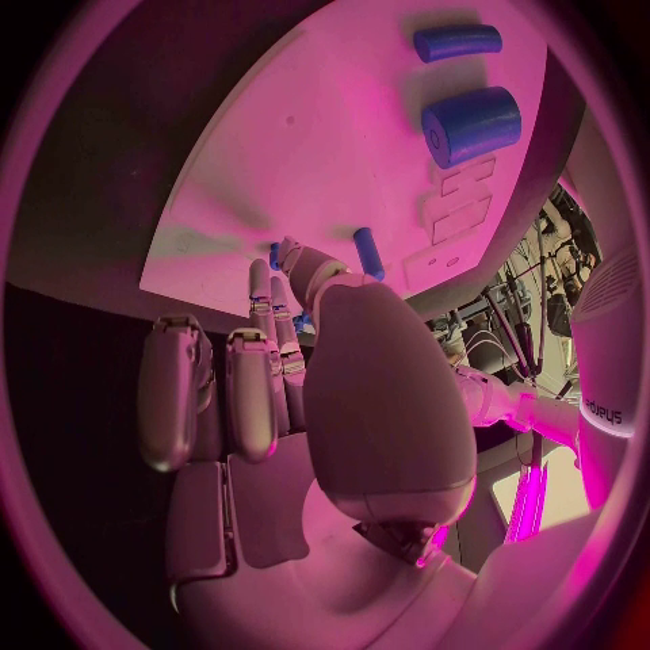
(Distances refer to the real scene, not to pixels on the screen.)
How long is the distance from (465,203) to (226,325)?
0.33m

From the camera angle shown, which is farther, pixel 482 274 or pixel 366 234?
pixel 482 274

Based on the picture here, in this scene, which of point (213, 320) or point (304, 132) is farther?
point (213, 320)

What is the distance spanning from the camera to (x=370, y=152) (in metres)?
0.09

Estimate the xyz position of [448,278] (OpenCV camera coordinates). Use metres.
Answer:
(0.258, -0.074, 0.308)

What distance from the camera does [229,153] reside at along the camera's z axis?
0.07 meters

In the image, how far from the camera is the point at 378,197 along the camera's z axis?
0.418ft

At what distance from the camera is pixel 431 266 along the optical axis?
23.6cm

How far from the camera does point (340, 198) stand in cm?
12.3

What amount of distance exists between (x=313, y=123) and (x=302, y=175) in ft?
0.10

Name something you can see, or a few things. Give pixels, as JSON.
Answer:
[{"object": "small peg", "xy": [274, 257]}]

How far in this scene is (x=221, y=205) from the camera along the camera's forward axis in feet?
0.32

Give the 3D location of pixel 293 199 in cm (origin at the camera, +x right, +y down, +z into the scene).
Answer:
(-1.9, -6.9, 11.5)

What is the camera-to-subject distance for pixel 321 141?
84 mm

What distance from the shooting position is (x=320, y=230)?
0.15 metres

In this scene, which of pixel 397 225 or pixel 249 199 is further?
pixel 397 225

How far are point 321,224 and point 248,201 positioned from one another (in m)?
0.06

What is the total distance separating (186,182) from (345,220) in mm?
120
